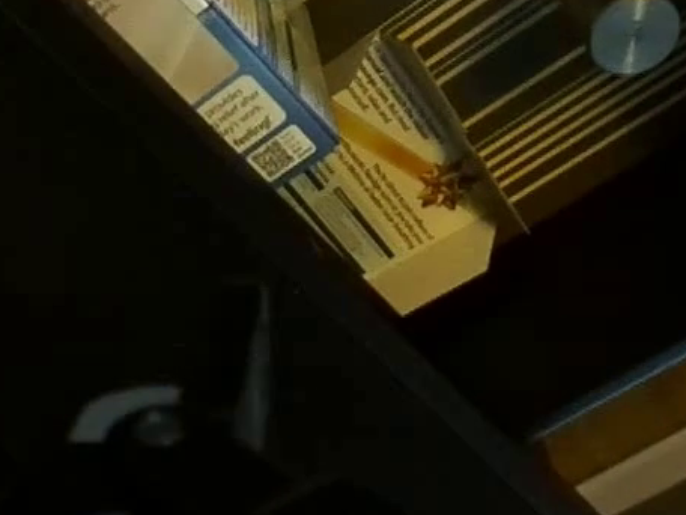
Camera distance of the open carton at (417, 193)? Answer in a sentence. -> The open carton at (417, 193) has a depth from the camera of 65.5 cm.
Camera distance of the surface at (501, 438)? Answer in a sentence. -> The surface at (501, 438) has a depth from the camera of 53.6 cm.
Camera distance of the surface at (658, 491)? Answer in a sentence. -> The surface at (658, 491) has a depth from the camera of 249.6 cm.
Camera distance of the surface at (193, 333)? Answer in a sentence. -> The surface at (193, 333) has a depth from the camera of 45.9 cm.
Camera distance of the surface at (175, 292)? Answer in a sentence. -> The surface at (175, 292) has a depth from the camera of 44.3 cm.
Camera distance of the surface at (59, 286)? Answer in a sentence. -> The surface at (59, 286) has a depth from the camera of 43.4 cm.
